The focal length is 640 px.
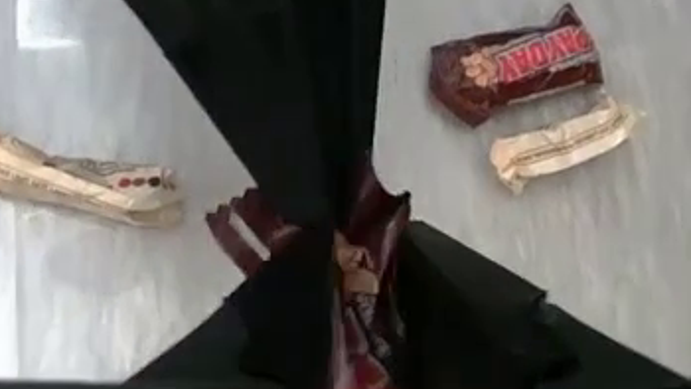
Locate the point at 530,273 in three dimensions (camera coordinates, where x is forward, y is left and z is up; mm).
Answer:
(279, -77, -33)

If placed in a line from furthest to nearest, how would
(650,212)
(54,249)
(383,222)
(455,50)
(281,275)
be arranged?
(650,212), (455,50), (54,249), (383,222), (281,275)

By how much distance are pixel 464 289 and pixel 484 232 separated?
0.203m

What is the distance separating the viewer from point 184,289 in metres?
0.239

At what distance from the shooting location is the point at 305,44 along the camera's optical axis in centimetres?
9.4

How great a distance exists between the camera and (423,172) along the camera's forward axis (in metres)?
0.278

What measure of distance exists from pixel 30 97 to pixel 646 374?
24.1 centimetres

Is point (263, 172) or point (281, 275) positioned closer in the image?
point (281, 275)

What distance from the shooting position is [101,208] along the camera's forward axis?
22.6cm

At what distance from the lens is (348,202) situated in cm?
10.6

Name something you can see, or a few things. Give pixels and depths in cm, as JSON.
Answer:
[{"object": "maroon bar", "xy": [350, 350], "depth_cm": 9.7}]

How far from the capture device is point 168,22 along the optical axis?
0.102 metres

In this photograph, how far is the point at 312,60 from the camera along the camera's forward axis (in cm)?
9.6

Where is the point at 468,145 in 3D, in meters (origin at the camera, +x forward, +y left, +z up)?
(0.288, -0.054, 0.022)

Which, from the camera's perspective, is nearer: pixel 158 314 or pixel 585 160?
pixel 158 314

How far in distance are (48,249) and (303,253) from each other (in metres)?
0.173

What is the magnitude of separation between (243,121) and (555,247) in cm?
21.4

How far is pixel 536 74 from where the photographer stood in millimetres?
283
